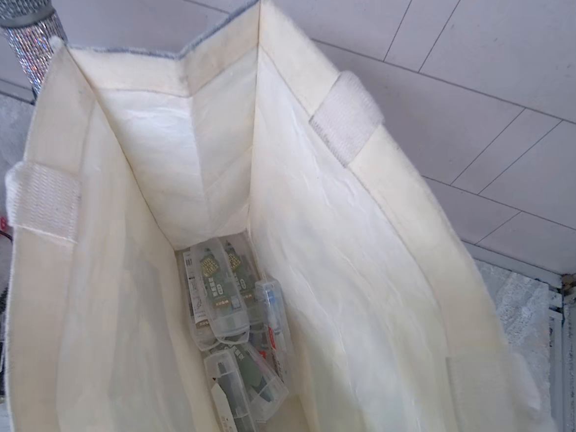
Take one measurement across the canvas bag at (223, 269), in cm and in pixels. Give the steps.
True span ≈ 22.7 cm
Endpoints: (12, 269), (476, 269)
Span in the image = 476 − 12 = 464 px
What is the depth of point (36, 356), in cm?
16.1
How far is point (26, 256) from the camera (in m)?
0.17
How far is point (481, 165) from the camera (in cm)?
40.3
